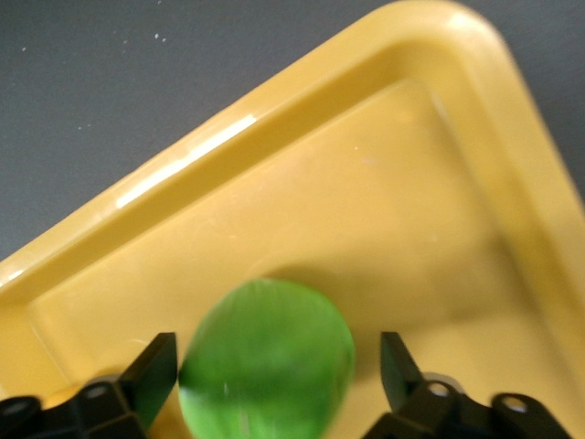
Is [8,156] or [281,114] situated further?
[8,156]

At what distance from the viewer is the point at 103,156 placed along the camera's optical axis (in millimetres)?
197

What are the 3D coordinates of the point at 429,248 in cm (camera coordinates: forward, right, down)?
(17.3, 6.6, 1.3)

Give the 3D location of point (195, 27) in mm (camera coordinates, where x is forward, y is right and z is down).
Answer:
(173, -49, -95)

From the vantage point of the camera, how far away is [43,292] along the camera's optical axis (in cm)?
21.7

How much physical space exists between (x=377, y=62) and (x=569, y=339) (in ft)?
0.508

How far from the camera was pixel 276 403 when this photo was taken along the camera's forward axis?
129mm

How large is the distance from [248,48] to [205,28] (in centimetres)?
2.4

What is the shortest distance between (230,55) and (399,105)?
0.280ft

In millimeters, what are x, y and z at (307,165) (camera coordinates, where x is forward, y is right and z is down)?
(175, 6, -28)

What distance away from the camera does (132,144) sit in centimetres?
19.2

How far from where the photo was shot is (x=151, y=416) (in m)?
0.124

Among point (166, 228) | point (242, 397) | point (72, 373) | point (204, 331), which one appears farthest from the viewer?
point (72, 373)

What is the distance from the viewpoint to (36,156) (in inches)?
8.06

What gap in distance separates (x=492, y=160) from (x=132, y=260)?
19.2cm

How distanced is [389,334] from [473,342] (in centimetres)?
6.7

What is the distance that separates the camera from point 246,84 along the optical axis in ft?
0.573

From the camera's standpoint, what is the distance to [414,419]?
0.089 meters

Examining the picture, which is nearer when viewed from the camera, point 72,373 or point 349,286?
point 349,286

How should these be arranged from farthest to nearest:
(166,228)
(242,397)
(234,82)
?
1. (166,228)
2. (234,82)
3. (242,397)

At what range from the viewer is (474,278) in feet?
0.565

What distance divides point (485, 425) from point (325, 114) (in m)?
0.132

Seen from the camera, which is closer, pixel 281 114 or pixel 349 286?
pixel 281 114
